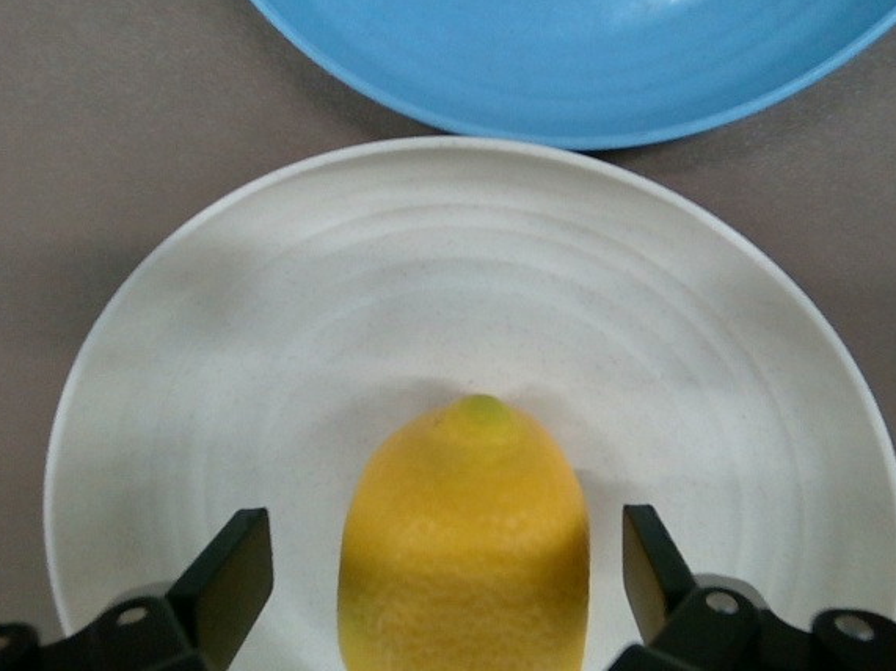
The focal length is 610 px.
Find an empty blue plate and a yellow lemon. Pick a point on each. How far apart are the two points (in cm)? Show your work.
Empty blue plate: pixel (611, 11), depth ≈ 15.0 cm
Yellow lemon: pixel (463, 538), depth ≈ 13.3 cm
Gap across the image ≈ 12.9 cm
Depth gap = 15.0 − 13.3 = 1.7 cm
Distance = √(gap across the image² + depth gap²) = √(12.9² + 1.7²) = 13.0 cm
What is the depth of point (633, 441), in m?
0.165
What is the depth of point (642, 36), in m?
0.149
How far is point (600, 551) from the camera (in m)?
0.172
